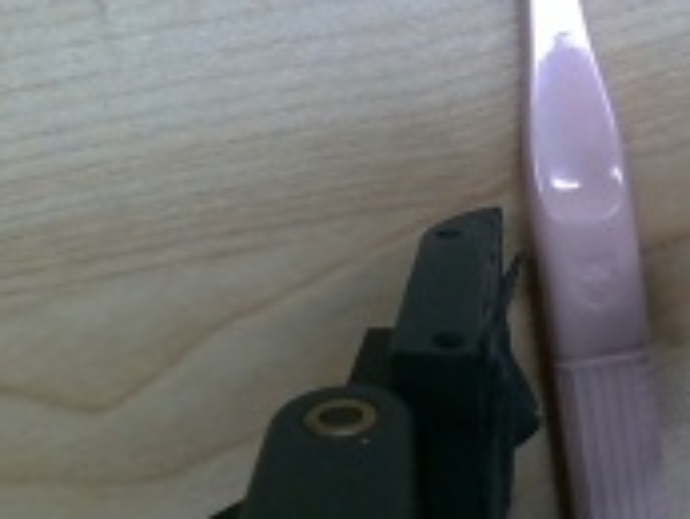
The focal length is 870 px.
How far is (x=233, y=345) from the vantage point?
4.45 inches

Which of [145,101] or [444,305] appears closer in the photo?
[444,305]

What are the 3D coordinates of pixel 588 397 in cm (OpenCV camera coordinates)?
(2.7, 1.5, 9.2)

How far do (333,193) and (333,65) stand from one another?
0.01 metres

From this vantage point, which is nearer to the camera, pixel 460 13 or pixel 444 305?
pixel 444 305

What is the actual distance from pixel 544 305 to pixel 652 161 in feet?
0.09

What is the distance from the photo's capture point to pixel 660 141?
10.4cm

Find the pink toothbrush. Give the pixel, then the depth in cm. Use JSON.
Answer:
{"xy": [580, 225], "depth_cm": 9.0}

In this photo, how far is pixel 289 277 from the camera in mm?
111

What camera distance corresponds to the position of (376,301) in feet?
0.36

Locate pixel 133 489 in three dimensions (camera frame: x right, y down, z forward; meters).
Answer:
(-0.026, 0.029, 0.116)

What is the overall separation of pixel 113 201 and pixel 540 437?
0.193ft

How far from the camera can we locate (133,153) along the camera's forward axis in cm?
11.1

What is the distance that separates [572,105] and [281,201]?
0.123 feet

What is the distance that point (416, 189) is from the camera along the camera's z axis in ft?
0.35

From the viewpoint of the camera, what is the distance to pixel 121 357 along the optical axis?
0.12m

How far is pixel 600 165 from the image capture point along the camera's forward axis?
9.1cm
